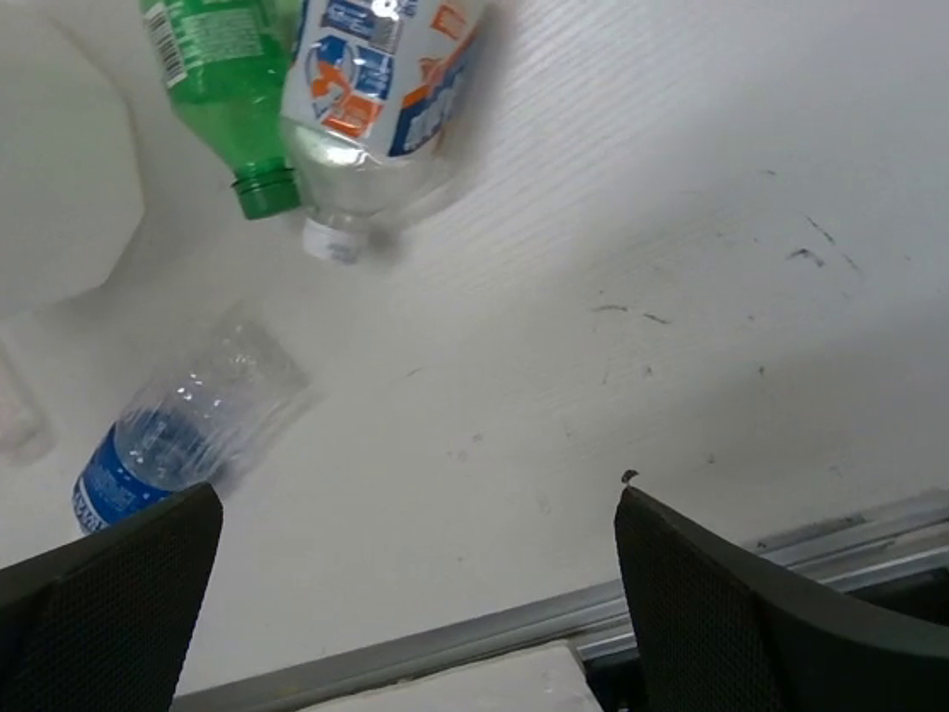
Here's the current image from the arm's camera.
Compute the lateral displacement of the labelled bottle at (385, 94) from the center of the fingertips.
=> left by 1.8 cm
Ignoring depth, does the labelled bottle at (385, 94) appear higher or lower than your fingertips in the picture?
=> higher
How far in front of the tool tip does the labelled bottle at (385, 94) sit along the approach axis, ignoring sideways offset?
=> approximately 18.7 cm
